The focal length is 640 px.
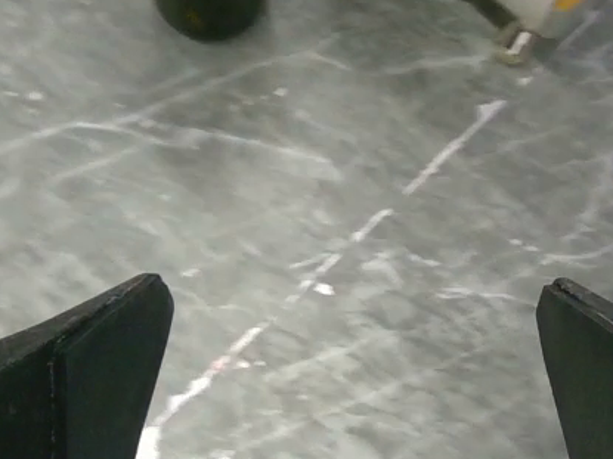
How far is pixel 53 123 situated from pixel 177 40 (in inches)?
3.55

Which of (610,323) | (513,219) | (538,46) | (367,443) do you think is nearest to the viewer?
(610,323)

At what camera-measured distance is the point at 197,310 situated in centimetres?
35.9

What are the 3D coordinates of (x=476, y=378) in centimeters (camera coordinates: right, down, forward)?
(9.6, 8.4, 35.6)

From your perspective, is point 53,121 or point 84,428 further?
point 53,121

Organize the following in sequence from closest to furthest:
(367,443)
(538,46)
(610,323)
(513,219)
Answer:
(610,323)
(367,443)
(513,219)
(538,46)

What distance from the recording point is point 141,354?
0.138 m

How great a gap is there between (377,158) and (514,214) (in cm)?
9.3

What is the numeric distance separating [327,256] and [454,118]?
0.413 feet

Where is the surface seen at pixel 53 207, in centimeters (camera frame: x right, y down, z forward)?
(-13.9, -1.3, 37.3)

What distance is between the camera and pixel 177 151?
0.388m

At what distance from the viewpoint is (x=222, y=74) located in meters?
0.407

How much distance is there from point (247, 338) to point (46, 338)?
0.827ft

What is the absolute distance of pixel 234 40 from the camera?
415 millimetres

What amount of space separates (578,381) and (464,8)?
0.374 meters

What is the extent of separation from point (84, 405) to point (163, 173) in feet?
0.923

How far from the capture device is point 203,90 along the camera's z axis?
402 mm

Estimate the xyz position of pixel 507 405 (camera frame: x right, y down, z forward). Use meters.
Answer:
(0.113, 0.099, 0.352)

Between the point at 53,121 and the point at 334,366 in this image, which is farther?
the point at 53,121

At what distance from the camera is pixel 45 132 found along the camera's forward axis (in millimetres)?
387

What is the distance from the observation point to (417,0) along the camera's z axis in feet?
1.433

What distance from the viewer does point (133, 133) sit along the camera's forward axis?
0.390 meters

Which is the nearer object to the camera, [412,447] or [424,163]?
[412,447]
